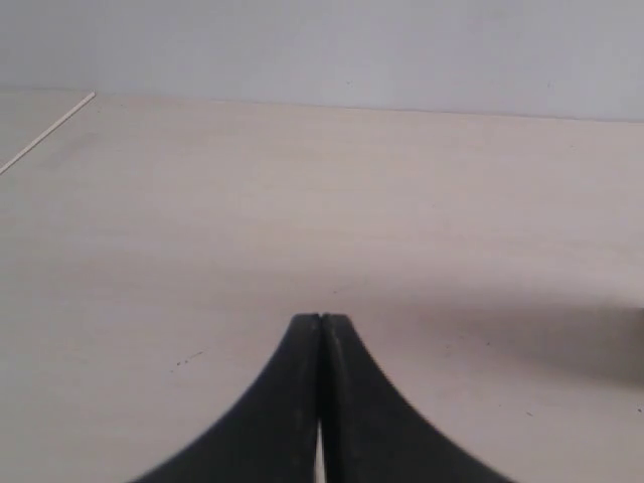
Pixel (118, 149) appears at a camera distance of 574 millimeters.
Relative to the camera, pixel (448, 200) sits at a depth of 495 millimeters.
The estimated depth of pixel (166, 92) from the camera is 700 millimeters.
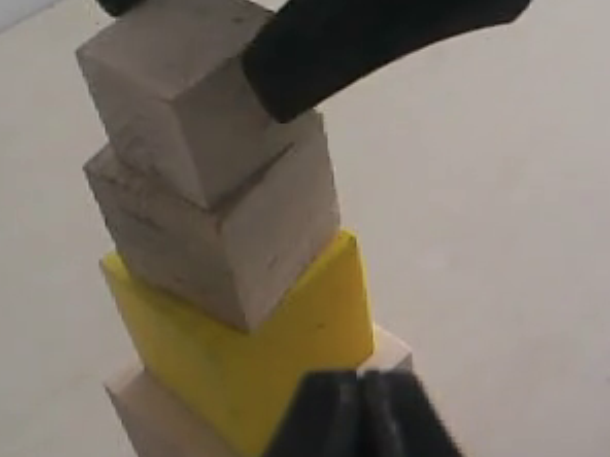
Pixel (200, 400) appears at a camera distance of 340 millimeters.
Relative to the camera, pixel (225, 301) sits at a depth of 293 millimeters.
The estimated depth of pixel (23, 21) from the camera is 712 millimeters.
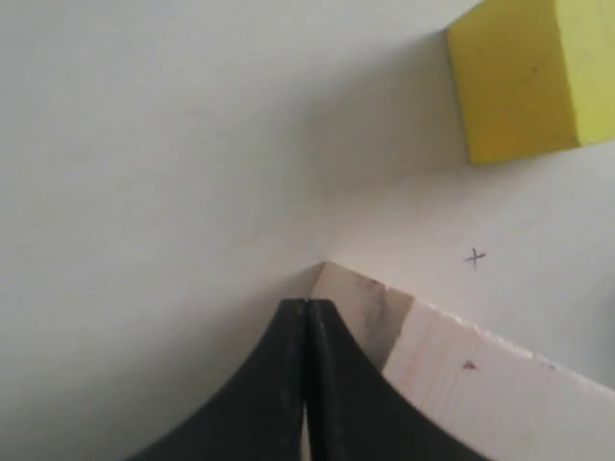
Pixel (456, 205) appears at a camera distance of 203 millimeters.
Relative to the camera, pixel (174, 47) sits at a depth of 180 millimeters.
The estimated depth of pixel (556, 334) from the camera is 213 millimeters.
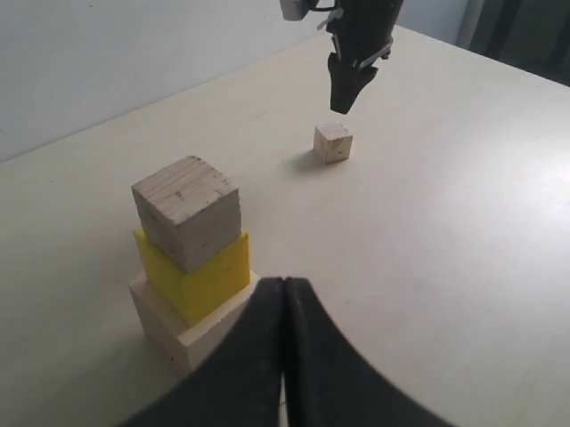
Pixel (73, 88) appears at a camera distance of 632 millimeters.
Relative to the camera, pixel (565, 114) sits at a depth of 732 millimeters.
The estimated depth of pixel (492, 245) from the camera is 510 millimeters.
